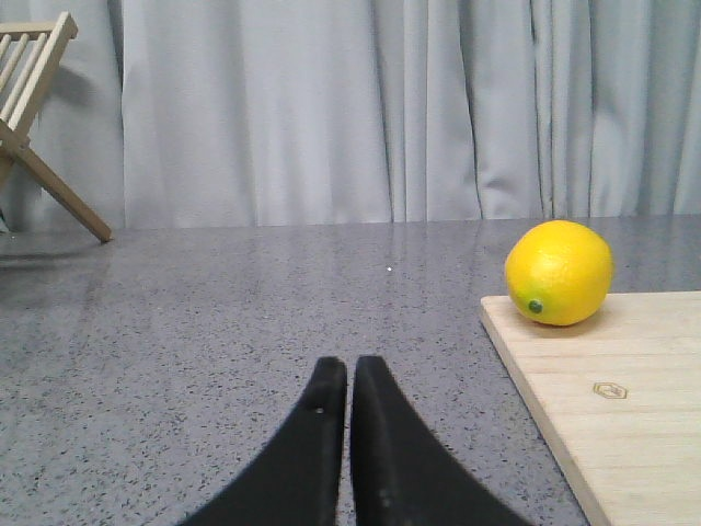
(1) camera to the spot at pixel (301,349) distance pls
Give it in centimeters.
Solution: 39.7 cm
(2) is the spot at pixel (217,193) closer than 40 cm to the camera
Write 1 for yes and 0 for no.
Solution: 0
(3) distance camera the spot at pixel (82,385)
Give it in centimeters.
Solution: 35.9 cm
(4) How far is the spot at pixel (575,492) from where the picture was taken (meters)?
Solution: 0.240 m
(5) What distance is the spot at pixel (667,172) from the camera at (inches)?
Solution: 29.3 in
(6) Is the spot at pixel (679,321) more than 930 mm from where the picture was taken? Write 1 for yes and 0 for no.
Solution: 0
